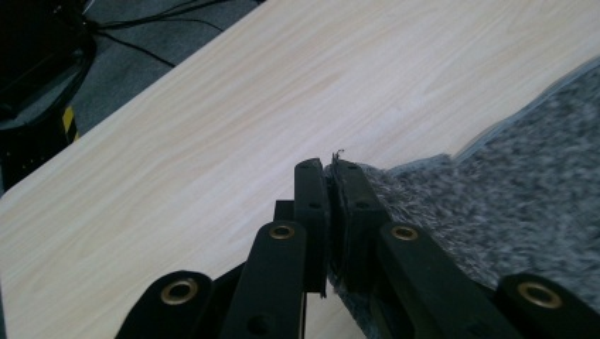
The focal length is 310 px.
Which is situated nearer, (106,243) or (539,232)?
(539,232)

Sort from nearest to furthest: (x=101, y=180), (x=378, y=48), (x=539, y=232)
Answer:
1. (x=539, y=232)
2. (x=378, y=48)
3. (x=101, y=180)

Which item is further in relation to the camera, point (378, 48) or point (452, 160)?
point (378, 48)

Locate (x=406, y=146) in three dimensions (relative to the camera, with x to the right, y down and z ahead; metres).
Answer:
(0.076, -0.016, 0.214)

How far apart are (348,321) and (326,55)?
0.20 metres

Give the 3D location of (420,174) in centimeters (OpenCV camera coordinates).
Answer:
(8.0, 0.4, 20.0)

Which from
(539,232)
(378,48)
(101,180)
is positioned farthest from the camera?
(101,180)

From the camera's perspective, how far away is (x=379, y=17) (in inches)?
9.95

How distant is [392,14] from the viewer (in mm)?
250

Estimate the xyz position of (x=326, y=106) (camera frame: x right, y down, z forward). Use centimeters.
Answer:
(2.2, -4.9, 24.0)

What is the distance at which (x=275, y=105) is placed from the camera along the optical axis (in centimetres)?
25.1

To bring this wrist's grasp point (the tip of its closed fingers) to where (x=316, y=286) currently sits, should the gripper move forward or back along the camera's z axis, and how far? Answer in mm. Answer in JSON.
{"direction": "back", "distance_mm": 31}

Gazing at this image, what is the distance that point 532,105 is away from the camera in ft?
0.65

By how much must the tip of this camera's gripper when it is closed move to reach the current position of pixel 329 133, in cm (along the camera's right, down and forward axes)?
(1.2, -3.3, 11.9)

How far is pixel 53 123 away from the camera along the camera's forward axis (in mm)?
1266

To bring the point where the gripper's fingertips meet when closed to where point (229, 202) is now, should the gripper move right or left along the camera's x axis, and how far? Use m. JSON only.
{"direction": "left", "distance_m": 0.063}

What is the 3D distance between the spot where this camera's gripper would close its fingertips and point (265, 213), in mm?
120

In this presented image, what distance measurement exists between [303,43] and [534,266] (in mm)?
226

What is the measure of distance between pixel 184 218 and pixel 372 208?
0.639 ft

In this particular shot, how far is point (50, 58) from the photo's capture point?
49.83 inches

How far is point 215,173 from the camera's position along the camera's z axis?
246 mm

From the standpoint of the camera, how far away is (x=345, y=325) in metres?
0.19

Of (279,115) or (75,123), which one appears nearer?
(279,115)

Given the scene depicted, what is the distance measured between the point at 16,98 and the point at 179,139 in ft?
4.91

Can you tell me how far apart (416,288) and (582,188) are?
0.604 feet

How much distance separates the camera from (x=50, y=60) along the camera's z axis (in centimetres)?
127.0

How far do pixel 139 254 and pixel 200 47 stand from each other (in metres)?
1.12
